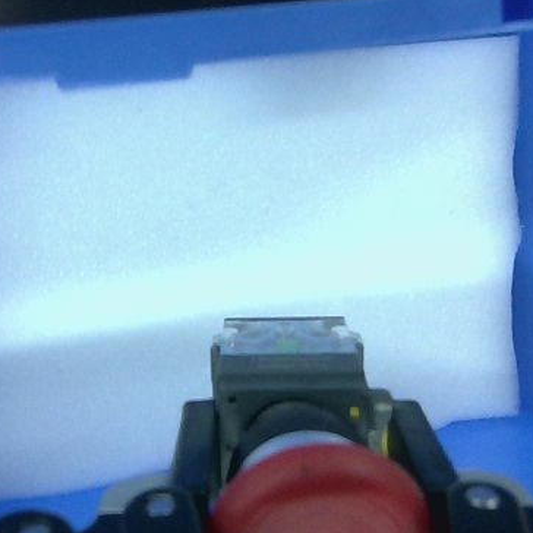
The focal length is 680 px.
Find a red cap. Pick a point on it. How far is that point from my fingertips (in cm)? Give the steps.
Where the fingertips would meet: pixel (300, 441), depth ≈ 16.0 cm
Red cap: pixel (314, 495), depth ≈ 11.2 cm
Forward = object depth - fingertip depth = 11.2 - 16.0 = -4.8 cm
Right of the fingertips ≈ -0.1 cm
Down from the fingertips ≈ -0.8 cm
Distance = sqrt(forward^2 + right^2 + down^2) = sqrt((-4.8)^2 + (-0.1)^2 + (-0.8)^2) = 4.9 cm
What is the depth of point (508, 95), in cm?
29.8
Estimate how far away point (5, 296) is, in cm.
28.5
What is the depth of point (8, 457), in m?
0.300
